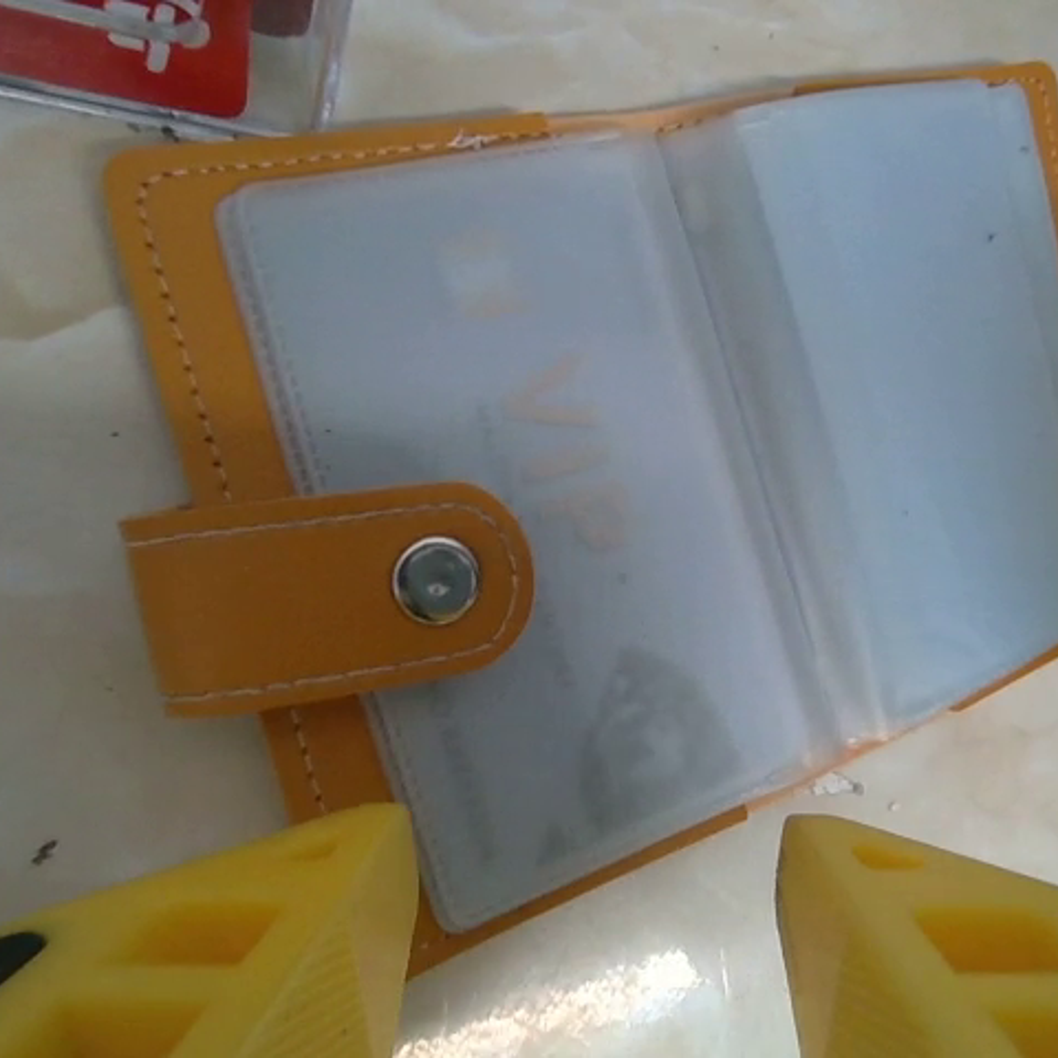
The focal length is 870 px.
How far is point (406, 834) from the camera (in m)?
0.09
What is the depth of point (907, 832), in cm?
14.2
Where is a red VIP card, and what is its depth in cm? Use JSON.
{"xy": [162, 54], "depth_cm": 9.8}
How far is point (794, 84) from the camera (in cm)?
14.5
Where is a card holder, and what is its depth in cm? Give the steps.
Pixel: (754, 353)
Endpoints: (596, 115), (666, 850)
Apparent size = √((666 − 596)² + (850 − 115)²) = 738 px
Real size ≈ 10.7 cm
Depth = focal length × real size / apparent size = 870 × 10.7 / 738 = 12.6 cm
